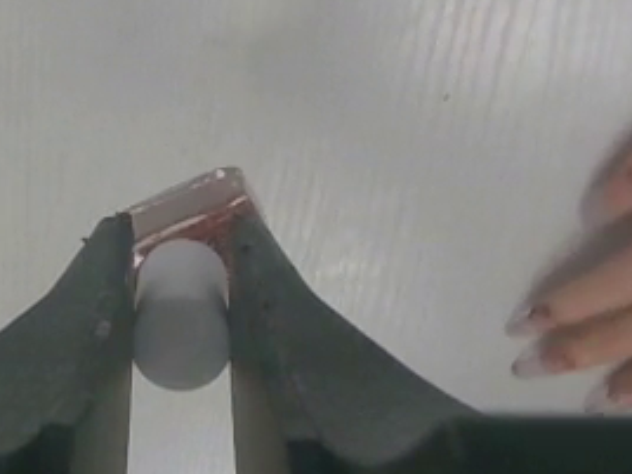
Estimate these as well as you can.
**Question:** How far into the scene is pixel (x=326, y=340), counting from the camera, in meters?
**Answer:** 0.095

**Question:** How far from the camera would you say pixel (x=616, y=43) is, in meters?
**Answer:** 0.327

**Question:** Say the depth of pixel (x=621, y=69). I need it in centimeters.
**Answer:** 33.0

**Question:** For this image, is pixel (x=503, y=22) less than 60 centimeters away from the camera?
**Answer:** yes

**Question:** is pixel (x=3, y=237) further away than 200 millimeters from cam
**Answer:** yes

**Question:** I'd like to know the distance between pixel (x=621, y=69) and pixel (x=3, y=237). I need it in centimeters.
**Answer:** 24.0

